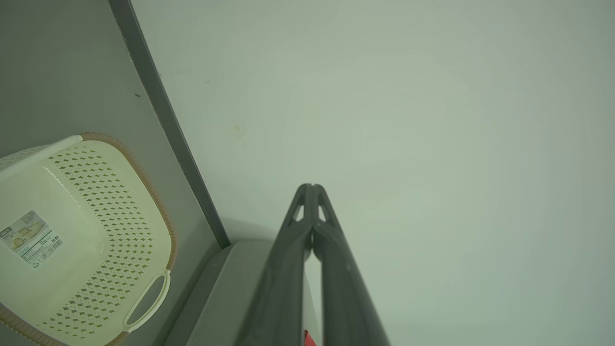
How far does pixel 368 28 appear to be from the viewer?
1.090 ft

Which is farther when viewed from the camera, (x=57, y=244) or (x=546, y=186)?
(x=546, y=186)

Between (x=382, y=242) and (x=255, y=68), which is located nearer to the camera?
(x=255, y=68)

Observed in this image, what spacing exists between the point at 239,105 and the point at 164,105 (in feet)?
0.552

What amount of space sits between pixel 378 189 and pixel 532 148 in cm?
26.3

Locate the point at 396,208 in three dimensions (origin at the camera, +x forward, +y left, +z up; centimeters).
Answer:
(48.2, -18.1, -5.1)

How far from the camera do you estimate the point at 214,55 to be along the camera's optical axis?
0.395 metres

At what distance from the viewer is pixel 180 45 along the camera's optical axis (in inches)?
15.78

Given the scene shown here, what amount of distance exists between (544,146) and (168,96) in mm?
691

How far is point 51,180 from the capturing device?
302 millimetres

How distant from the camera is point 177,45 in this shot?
40.2 centimetres

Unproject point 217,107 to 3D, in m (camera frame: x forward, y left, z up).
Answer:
(0.441, 0.174, 0.146)

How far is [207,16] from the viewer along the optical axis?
370 mm

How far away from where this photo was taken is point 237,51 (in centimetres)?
38.5

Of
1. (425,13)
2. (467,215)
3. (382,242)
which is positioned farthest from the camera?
(382,242)

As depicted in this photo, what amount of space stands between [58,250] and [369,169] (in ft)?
1.699

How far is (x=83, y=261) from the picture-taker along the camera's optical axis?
352 mm

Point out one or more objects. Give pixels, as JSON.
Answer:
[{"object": "basket", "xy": [86, 230]}]
